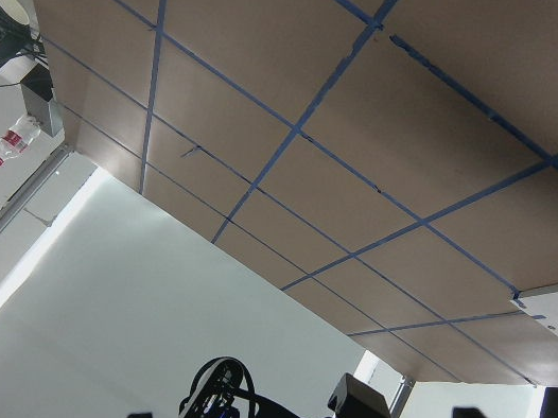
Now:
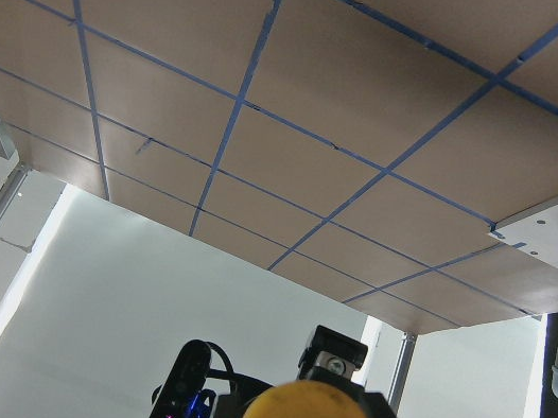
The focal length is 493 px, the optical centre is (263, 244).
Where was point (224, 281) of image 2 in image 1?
[231, 290]
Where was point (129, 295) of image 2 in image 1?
[137, 286]
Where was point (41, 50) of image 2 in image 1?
[115, 46]
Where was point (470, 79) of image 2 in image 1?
[526, 155]
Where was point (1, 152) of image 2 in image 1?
[48, 129]
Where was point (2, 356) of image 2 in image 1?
[3, 323]
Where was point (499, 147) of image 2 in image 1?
[539, 223]
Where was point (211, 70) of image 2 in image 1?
[275, 97]
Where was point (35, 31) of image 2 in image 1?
[114, 28]
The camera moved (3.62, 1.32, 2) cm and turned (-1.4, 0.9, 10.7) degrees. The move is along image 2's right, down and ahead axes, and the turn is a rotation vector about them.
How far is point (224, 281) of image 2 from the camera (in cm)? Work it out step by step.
In image 1: (231, 290)
Lens distortion: small
With the camera's turn undone = (231, 290) rotated by (1.4, -0.9, -10.7) degrees = (231, 284)
Shift in x = 231 − 224 = 7 px, too small to triangulate
Depth ≈ 243.4 cm
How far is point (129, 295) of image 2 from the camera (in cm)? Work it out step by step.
In image 1: (137, 286)
Lens distortion: small
With the camera's turn undone = (137, 286) rotated by (1.4, -0.9, -10.7) degrees = (138, 298)
Shift in x = 138 − 129 = 9 px, too small to triangulate
Depth ≈ 236.7 cm
